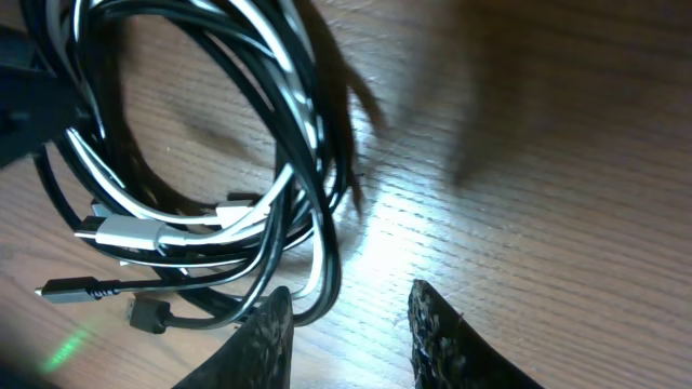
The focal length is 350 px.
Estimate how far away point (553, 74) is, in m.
0.09
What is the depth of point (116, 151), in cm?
14.0
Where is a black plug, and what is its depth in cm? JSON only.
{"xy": [147, 311], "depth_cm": 18.0}
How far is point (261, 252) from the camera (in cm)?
12.8
